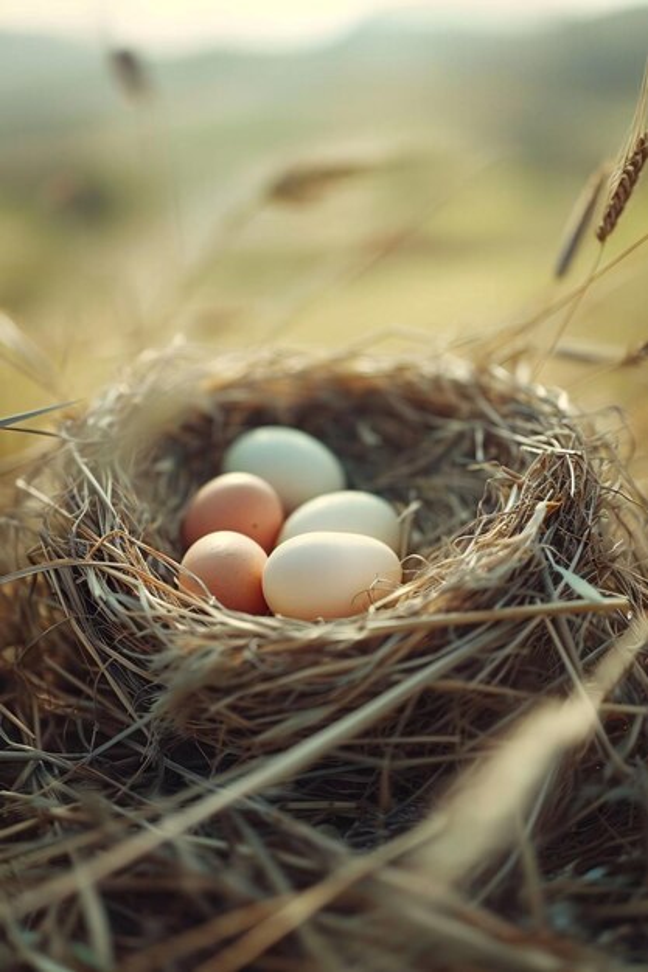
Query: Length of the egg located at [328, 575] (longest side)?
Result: 5.4 cm.
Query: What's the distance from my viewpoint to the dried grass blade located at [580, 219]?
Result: 56.3 cm.
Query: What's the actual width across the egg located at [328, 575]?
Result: 3.4 cm.
